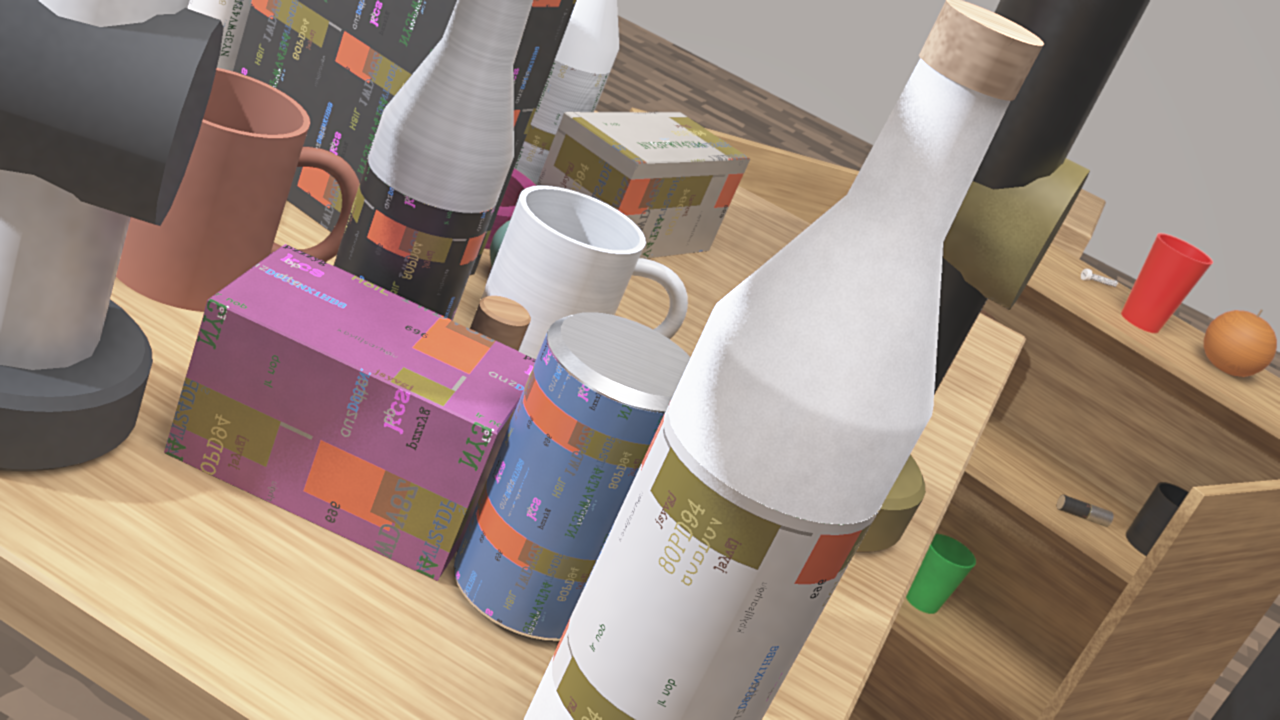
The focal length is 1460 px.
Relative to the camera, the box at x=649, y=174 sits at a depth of 36 inches.
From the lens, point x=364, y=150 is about 32 inches away.
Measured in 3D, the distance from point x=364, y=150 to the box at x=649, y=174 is 8 inches.
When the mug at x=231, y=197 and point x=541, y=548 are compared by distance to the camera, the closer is point x=541, y=548.
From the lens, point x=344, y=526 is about 23 inches away.
